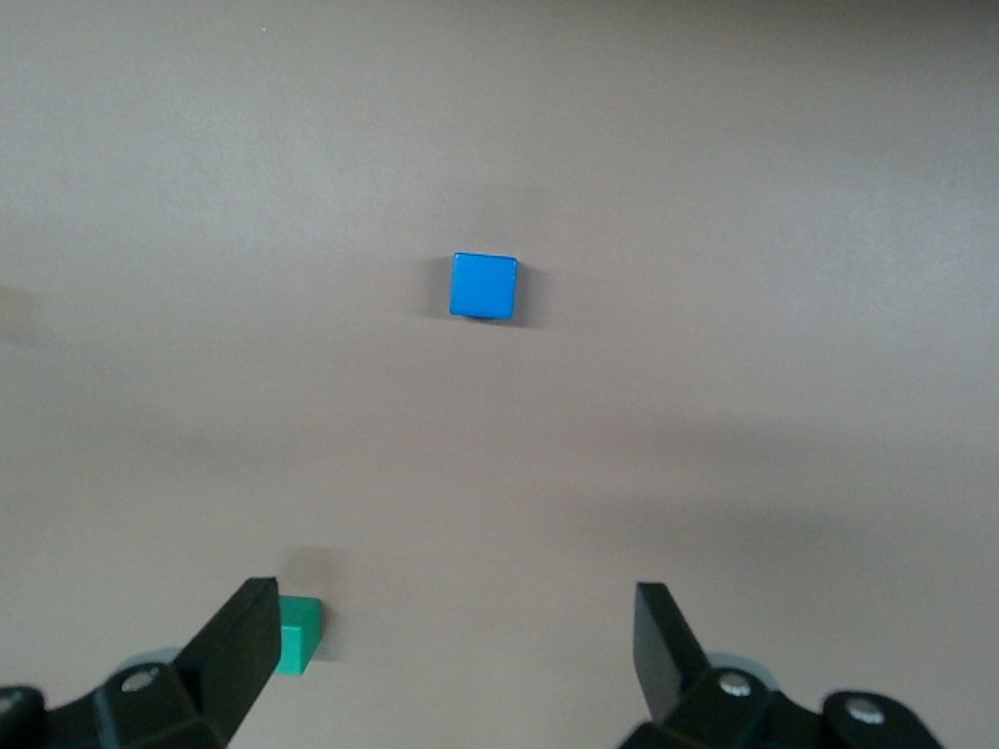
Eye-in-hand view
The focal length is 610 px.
<question>Would the hand remain short of the blue block at (484,280) following a 60 centimeters forward move along its axis?
1. Yes
2. No</question>
<answer>2</answer>
<question>Are you pointing at the blue block at (484,280) closely enough that the miss is under 4 centimeters?
1. No
2. Yes</question>
<answer>1</answer>
